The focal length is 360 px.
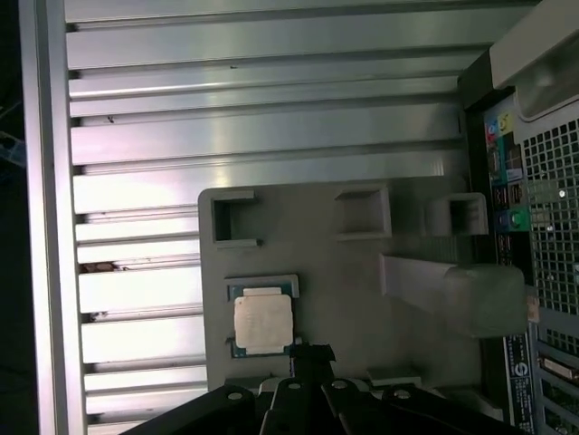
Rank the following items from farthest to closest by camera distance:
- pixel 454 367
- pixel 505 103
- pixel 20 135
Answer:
pixel 20 135
pixel 454 367
pixel 505 103

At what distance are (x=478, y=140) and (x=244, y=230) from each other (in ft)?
0.643

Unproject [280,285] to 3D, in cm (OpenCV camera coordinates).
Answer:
(-0.6, 4.7, 27.0)

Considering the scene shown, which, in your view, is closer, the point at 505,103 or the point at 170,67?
the point at 505,103

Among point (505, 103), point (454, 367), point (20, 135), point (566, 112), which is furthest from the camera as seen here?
point (20, 135)

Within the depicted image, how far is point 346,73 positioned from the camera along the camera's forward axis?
0.296m

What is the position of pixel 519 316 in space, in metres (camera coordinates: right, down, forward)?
(0.095, 0.039, 0.145)

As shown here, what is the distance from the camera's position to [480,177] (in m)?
0.276

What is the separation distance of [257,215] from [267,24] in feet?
0.522

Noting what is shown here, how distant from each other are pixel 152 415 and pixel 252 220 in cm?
17.5

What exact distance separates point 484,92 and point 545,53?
57 millimetres

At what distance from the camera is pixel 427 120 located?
295 mm

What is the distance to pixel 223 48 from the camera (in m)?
0.294

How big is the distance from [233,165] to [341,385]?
21.2cm

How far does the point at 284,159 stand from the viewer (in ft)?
0.959

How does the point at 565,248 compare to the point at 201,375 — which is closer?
the point at 565,248

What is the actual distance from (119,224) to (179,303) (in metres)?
0.080

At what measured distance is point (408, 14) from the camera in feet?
0.980

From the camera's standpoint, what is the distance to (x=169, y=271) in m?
0.286

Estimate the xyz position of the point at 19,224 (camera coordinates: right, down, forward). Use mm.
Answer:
(-818, 7, 1071)

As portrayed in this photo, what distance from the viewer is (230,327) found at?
0.907 feet

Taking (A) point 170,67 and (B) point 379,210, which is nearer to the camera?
(B) point 379,210

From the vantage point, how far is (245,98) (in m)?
0.293
